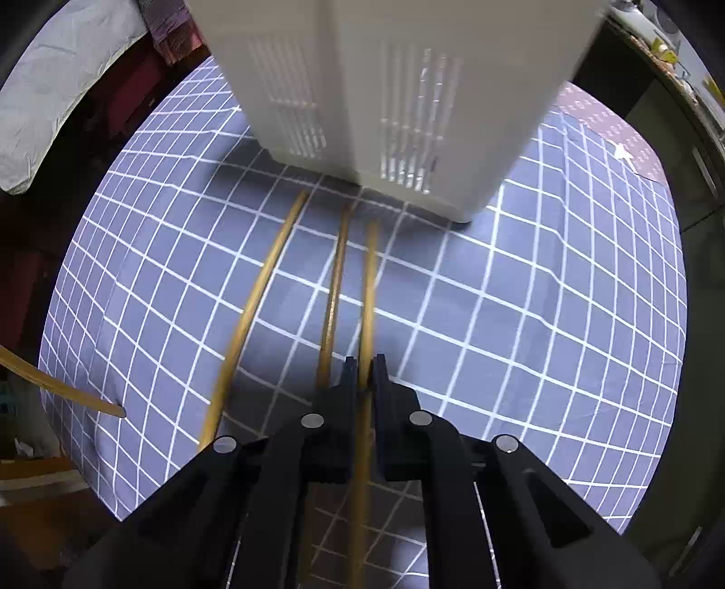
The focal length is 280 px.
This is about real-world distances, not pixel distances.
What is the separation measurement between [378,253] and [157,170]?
197 mm

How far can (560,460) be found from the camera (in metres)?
0.107

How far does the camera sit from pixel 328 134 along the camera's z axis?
113 mm

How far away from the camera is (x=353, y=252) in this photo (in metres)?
0.139

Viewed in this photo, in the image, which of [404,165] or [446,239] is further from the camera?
[446,239]

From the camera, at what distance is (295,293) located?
0.447 ft

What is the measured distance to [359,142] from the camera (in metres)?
0.111

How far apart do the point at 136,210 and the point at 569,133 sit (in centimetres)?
36.0

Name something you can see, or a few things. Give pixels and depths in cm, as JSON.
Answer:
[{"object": "chopstick", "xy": [369, 290], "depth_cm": 13.4}, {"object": "holder", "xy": [399, 91], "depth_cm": 7.3}]

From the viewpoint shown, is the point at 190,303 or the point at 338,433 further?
the point at 190,303

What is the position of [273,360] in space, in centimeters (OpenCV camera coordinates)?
(-4.2, 3.0, 13.0)

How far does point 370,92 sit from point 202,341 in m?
0.142

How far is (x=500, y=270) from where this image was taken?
5.19 inches

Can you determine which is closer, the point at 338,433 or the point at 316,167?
the point at 338,433

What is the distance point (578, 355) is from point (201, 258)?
0.739 feet

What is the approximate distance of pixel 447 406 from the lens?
4.73 inches

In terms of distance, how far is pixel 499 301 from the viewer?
0.129 metres

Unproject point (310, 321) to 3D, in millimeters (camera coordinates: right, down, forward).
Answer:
(-24, 10, 133)
